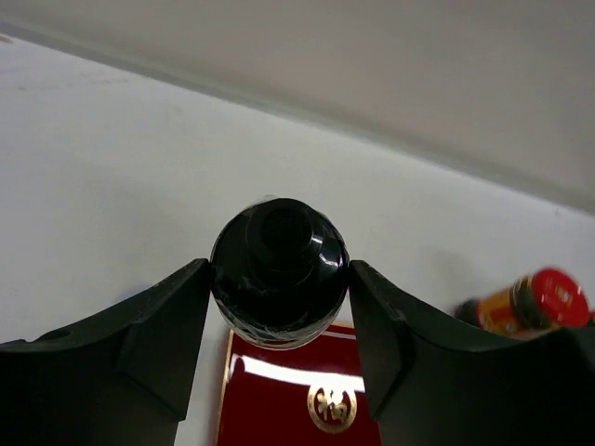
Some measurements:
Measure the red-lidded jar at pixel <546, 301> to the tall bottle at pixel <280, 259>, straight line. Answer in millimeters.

355 millimeters

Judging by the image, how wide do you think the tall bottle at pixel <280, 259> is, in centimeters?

5.1 centimeters

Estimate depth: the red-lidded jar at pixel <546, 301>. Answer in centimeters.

35.7 centimeters

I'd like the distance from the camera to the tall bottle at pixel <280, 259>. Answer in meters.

0.121 meters

